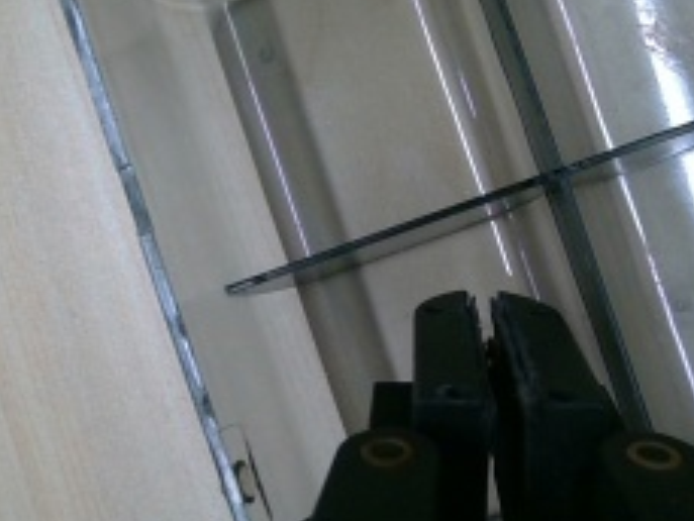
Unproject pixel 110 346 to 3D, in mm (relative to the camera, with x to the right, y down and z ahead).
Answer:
(-51, 19, 148)

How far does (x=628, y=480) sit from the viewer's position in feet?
0.200

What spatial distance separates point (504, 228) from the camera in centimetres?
13.0

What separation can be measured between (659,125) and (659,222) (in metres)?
0.019

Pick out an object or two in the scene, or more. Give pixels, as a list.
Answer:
- dividers (562, 186)

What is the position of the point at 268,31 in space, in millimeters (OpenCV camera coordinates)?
(-16, -47, 141)

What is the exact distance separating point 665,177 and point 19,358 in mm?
143

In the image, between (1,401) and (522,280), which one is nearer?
(522,280)

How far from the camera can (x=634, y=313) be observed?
124mm

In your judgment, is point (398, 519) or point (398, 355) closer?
point (398, 519)

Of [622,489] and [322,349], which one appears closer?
[622,489]

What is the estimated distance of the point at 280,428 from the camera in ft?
0.458

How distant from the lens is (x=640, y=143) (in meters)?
0.104

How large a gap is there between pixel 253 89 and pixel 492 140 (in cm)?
5.1

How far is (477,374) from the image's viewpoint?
80 millimetres

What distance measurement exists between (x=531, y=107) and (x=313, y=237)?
0.051m

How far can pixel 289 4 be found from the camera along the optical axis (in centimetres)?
14.0

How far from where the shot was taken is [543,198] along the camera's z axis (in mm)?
129
